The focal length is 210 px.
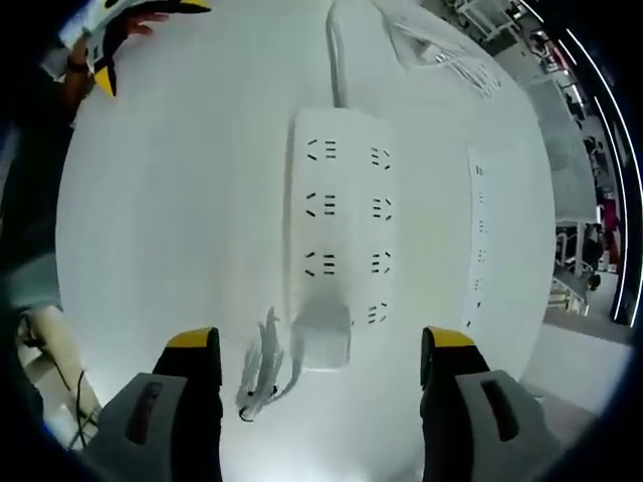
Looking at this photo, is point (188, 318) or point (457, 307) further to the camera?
point (457, 307)

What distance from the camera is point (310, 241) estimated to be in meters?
0.160

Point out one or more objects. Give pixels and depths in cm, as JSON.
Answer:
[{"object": "counter", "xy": [181, 201], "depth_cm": 15.8}, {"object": "power strip", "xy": [342, 221], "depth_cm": 16.2}, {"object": "white charger", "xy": [324, 336], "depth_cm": 11.3}]

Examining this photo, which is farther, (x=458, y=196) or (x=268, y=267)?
(x=458, y=196)

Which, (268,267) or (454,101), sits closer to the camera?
(268,267)

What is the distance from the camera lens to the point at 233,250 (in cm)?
17.1

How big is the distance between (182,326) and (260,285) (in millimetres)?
94

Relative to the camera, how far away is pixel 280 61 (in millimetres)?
170

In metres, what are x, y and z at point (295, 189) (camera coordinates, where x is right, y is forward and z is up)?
(-0.020, 0.166, 0.041)

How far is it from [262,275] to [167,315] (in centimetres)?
10.9

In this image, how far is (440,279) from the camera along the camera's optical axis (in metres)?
0.225

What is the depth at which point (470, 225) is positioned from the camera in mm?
236

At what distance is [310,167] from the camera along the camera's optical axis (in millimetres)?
160

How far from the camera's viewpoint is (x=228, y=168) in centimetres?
16.7

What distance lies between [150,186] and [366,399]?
0.340 meters

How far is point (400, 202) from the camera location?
206 millimetres

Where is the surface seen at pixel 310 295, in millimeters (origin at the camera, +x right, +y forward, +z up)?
(-8, 160, -42)

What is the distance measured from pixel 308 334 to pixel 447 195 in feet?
0.737
